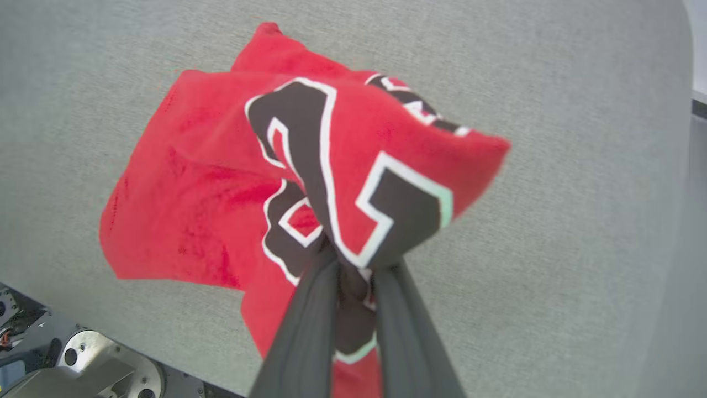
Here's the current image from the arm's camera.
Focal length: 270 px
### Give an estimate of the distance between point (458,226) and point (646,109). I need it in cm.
20.1 centimetres

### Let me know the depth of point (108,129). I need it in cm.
21.2 centimetres

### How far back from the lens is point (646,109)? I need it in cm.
22.1 centimetres

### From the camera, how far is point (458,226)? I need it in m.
0.203 metres

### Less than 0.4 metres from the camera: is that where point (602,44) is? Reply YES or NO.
YES

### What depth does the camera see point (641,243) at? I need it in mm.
205 millimetres

